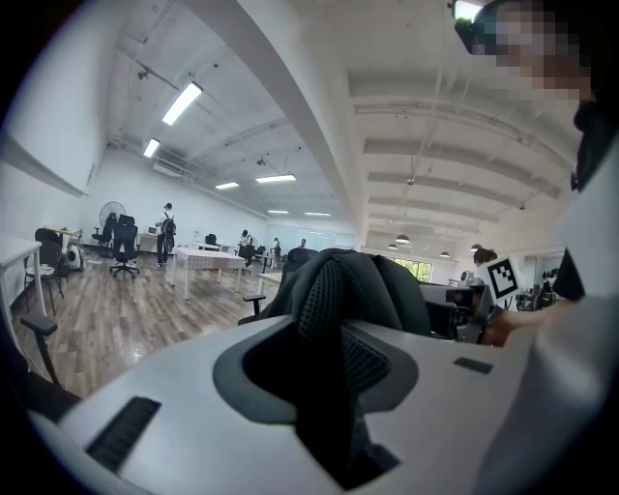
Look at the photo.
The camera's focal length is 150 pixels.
1. Depth to the spot at column 199, row 324, please. (Unit: feet) Number only.
4.8
2. camera to the spot at column 425, row 240 distance pls
(Unit: feet) Number only.
20.5
3. Which is more close to camera, the spot at column 426, row 189 or the spot at column 279, row 125?
spot at column 279, row 125
4. Can you tell how far the spot at column 189, row 259 is from the camera, in feet? Number only.
6.2
5. distance from camera to the spot at column 221, row 314, in feet? Number only.
6.2
6. What is the depth value of the spot at column 176, row 229, in feet? Number only.
14.1
